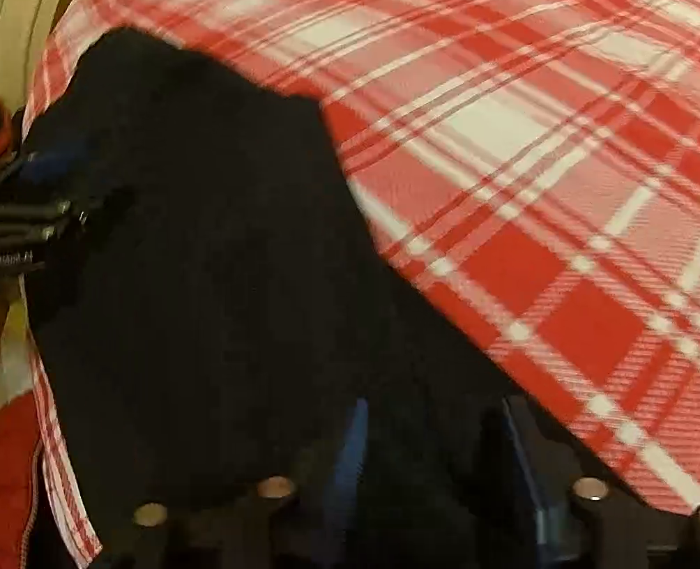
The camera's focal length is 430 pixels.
range to the plaid sheet at column 668, row 234: 15.2 centimeters
the plaid sheet at column 668, row 234 to the pants at column 201, row 248 straight line: 21.1 centimeters
depth of the pants at column 201, row 248: 18.8 centimeters
camera depth of the spot at pixel column 112, row 231: 20.2 centimeters
depth reading for the spot at pixel column 449, row 549: 10.4 centimeters
the spot at pixel column 190, row 218 depth: 19.9 centimeters
